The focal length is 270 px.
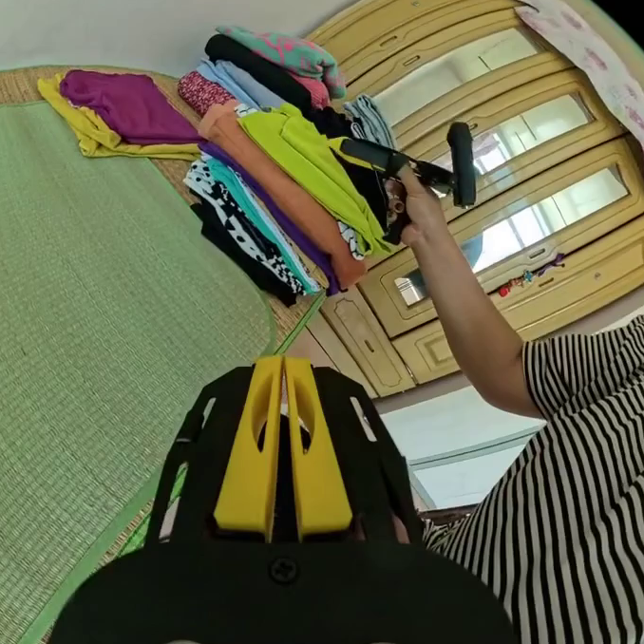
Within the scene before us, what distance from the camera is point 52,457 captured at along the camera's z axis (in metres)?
0.128

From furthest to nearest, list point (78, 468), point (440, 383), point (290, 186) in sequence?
point (440, 383), point (290, 186), point (78, 468)

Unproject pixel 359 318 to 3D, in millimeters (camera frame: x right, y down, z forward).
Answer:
(199, -21, 1424)

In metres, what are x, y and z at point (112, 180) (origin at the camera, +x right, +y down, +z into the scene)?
(-0.309, -0.238, 0.308)

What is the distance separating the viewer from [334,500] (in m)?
0.060

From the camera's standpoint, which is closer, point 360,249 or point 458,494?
point 360,249

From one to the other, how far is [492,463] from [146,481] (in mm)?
2028

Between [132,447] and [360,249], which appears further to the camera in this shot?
[360,249]

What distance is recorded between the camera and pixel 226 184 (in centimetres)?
44.0

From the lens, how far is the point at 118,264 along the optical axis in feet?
0.877

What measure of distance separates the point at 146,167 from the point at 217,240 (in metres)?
0.203

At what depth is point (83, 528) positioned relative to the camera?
0.380ft

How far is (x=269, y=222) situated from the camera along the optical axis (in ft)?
1.479

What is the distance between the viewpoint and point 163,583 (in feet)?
0.098

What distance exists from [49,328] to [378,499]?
1.005 ft

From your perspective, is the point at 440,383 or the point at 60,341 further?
the point at 440,383

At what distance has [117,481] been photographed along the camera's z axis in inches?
6.41

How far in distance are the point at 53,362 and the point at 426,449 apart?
1.901 m

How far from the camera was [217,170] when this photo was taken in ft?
1.446

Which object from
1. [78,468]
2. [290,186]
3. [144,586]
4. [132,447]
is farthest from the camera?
[290,186]

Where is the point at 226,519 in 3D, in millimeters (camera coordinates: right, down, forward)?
(-23, 48, 51)

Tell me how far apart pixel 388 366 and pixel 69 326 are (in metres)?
1.478

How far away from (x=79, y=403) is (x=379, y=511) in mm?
264
